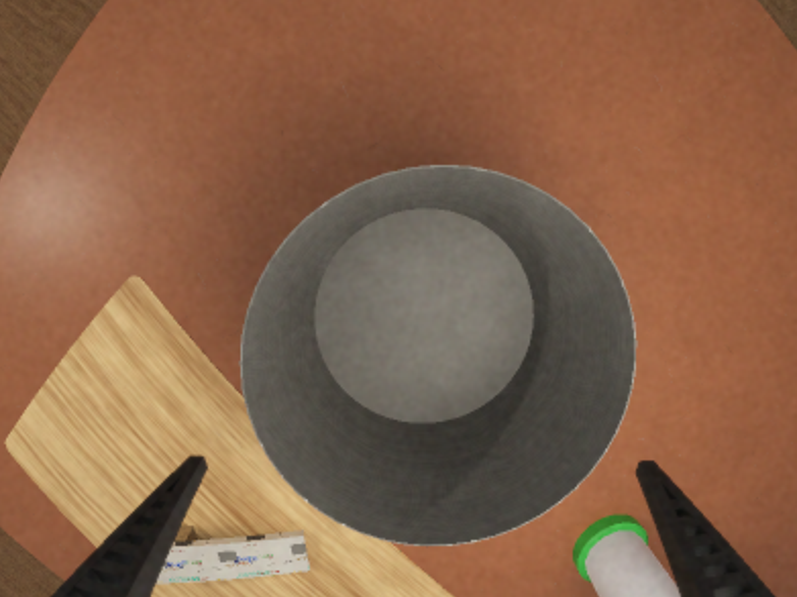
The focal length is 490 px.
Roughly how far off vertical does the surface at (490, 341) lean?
~90 deg
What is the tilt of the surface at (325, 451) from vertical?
~7 deg
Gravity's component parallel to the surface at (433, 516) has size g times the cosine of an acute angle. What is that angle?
~5 deg
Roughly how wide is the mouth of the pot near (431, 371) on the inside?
~0.233 meters
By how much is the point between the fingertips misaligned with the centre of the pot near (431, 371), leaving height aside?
~0.041 meters
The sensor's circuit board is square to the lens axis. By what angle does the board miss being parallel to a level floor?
~10 deg
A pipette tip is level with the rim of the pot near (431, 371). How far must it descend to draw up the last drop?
~0.156 meters
